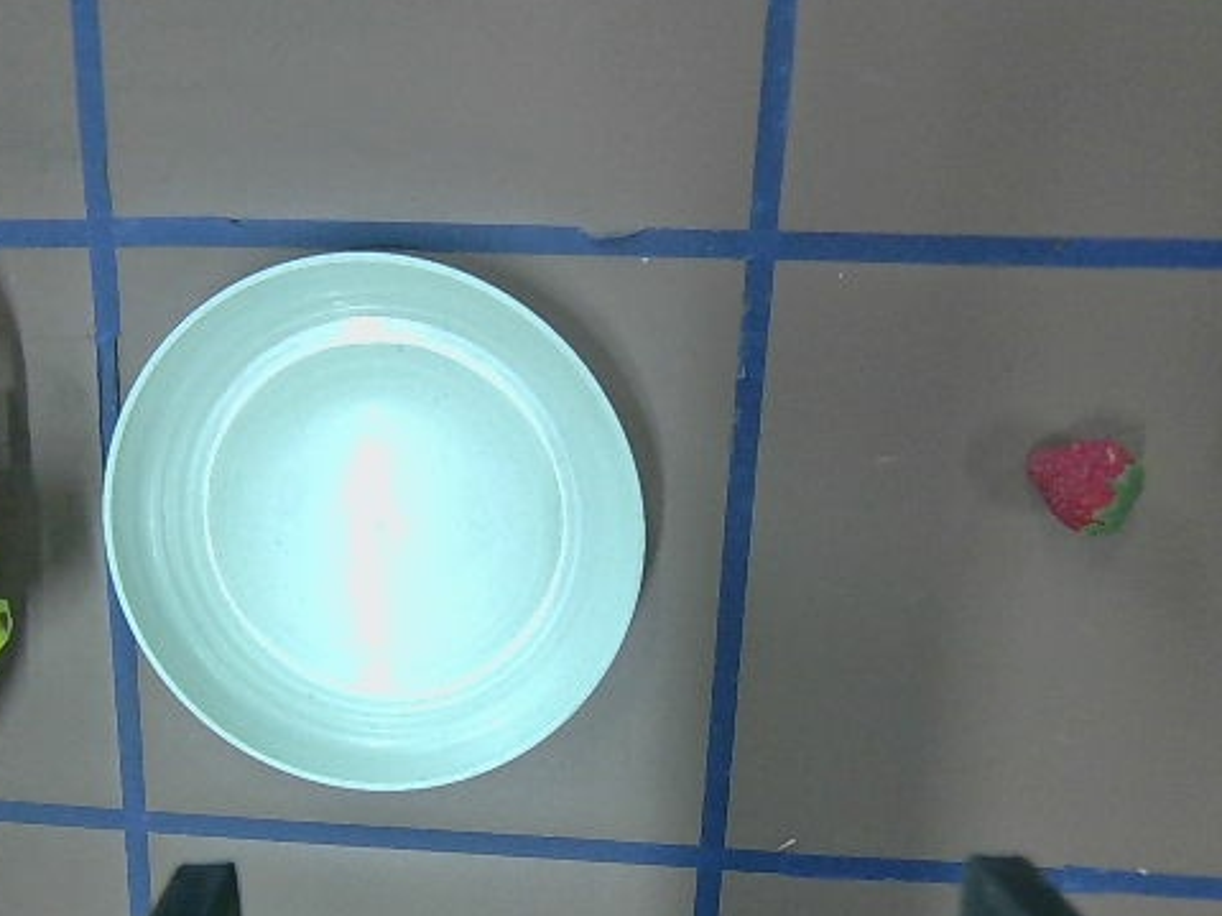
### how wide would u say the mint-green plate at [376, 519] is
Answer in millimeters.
196 mm.

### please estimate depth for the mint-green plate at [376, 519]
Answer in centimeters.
44.7 cm.

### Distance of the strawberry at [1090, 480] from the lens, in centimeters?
40.1 cm.

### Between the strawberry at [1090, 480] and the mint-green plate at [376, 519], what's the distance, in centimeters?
25.0 cm.

